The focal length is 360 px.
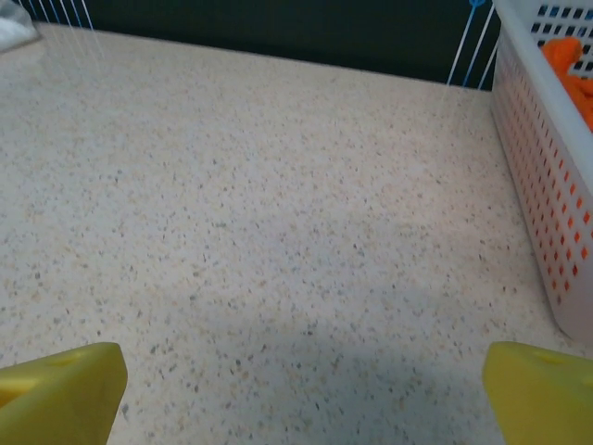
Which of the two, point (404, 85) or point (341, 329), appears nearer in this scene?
point (341, 329)

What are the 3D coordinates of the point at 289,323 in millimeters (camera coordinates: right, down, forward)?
(-5, 57, 212)

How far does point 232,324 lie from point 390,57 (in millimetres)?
382

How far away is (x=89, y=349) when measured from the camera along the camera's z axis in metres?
0.084

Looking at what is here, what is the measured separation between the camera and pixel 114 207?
0.270 m

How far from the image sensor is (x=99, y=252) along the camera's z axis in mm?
242

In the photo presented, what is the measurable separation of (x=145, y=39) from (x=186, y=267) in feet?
1.293

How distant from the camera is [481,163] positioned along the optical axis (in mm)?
322

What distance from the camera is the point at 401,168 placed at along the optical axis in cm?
31.3

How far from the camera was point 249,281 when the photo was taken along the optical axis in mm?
231

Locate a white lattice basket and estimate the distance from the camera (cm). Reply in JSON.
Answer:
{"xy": [547, 185], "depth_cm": 21.8}

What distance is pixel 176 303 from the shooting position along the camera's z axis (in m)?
0.218

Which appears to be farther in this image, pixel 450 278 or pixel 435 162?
pixel 435 162

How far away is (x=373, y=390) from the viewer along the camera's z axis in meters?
0.188

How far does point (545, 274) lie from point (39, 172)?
0.381m

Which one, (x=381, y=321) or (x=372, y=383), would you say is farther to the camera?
(x=381, y=321)

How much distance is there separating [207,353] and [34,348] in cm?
9.5

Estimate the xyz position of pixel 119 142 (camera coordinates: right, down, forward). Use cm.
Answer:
(-16.1, -7.6, 32.5)
